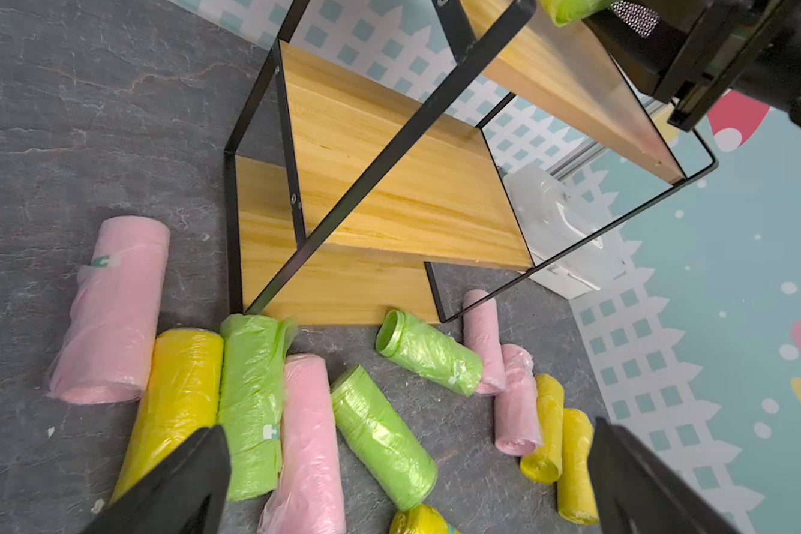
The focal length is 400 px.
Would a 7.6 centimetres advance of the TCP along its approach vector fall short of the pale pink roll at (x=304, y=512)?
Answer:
Yes
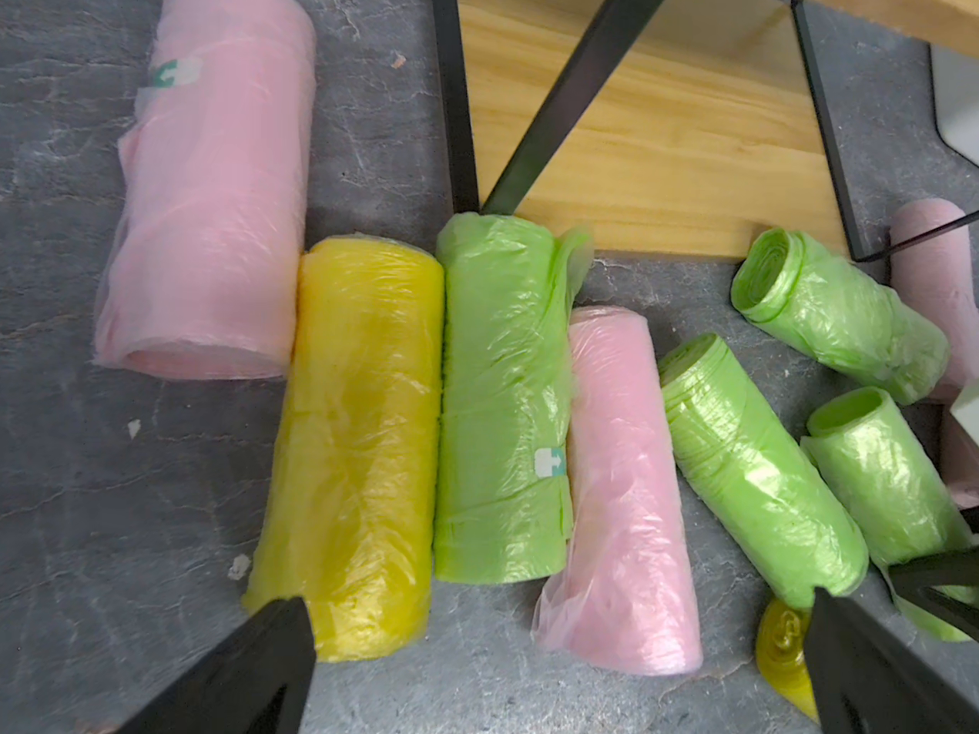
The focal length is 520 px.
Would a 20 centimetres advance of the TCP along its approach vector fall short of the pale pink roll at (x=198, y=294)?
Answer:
No
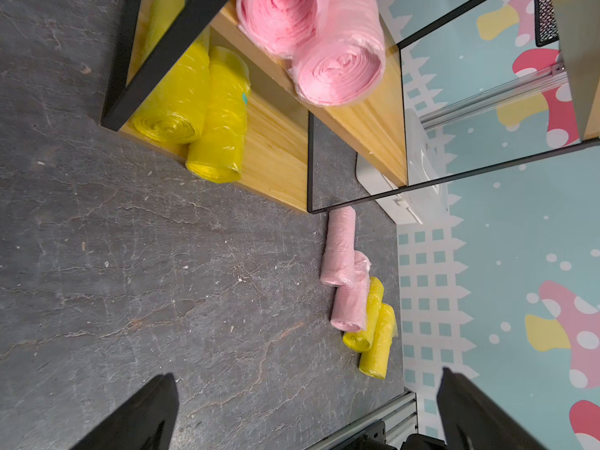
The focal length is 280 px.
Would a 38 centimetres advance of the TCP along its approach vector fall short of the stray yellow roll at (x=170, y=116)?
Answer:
No
